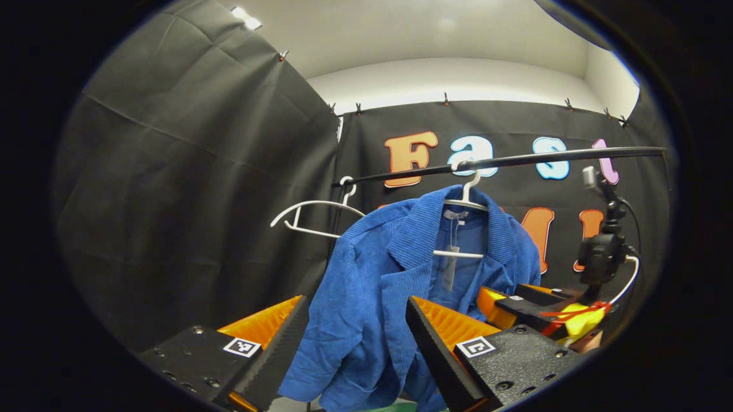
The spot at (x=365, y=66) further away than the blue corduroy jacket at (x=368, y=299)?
Yep
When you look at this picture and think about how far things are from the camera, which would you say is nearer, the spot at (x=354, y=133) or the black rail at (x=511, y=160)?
black rail at (x=511, y=160)
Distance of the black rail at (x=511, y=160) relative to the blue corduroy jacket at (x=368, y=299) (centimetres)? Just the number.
34
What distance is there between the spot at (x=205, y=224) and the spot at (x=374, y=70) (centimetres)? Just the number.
231
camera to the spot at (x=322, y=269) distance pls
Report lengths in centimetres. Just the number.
102
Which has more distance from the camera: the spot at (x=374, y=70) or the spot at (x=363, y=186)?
spot at (x=374, y=70)
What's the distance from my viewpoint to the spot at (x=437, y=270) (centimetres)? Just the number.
34
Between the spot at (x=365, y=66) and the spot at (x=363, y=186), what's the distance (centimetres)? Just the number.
195
